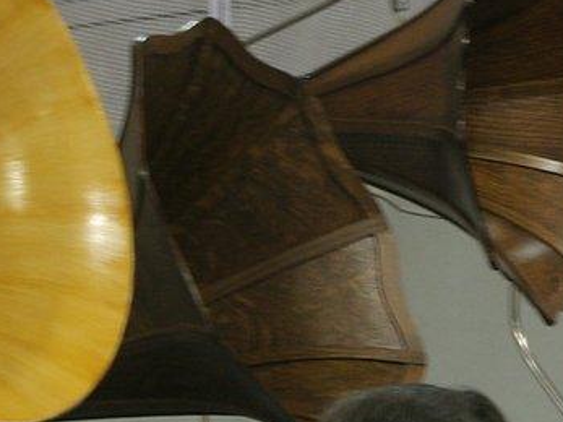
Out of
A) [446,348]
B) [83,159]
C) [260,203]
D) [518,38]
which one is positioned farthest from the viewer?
[446,348]

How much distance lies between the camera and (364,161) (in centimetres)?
548

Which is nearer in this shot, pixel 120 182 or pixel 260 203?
pixel 120 182

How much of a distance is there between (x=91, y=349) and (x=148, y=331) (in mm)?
465

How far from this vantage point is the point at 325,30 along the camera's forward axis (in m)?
6.89

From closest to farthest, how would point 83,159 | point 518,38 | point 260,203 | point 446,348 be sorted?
point 83,159, point 260,203, point 518,38, point 446,348

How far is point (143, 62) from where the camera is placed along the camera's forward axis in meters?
4.43

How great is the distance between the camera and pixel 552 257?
19.3ft

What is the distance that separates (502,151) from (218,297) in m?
1.26

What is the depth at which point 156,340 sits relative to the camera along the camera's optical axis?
169 inches

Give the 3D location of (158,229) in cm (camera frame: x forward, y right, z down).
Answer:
(430, -13, 2)

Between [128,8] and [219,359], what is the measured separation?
183 centimetres

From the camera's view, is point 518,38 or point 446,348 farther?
point 446,348

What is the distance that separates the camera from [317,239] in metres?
5.01

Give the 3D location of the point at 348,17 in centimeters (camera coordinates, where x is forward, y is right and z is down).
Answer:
(701, 11, -32)

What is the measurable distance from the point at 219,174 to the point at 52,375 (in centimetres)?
115

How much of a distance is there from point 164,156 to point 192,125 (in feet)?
0.15

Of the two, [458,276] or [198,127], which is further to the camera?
[458,276]

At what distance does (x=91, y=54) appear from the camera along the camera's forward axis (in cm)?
601

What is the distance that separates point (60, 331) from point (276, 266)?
1.15 metres

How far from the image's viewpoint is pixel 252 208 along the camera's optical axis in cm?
492

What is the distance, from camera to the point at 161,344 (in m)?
4.30

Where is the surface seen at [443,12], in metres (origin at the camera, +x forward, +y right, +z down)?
(5.31, 0.21, -0.25)
